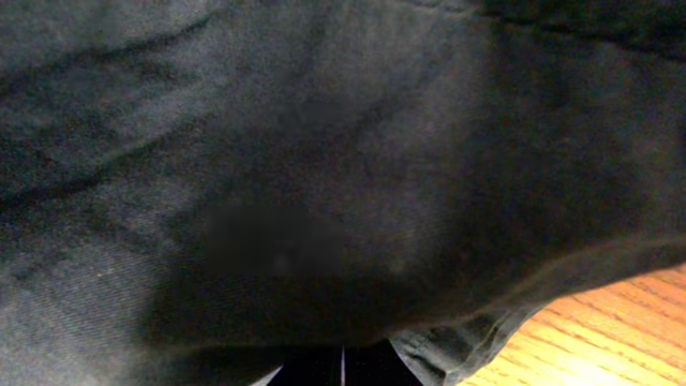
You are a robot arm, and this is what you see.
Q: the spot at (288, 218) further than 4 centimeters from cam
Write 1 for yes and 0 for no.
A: 1
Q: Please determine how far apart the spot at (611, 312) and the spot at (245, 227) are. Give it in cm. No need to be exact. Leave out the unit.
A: 10
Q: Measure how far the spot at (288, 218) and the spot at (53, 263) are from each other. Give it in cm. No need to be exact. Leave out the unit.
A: 6
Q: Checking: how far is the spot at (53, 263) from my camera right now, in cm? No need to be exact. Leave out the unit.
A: 8
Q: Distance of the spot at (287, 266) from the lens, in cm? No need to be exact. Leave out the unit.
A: 8
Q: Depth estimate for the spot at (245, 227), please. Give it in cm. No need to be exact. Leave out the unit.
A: 8
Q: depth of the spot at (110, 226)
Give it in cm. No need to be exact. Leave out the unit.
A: 8
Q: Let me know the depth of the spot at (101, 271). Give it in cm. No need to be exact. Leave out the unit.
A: 8
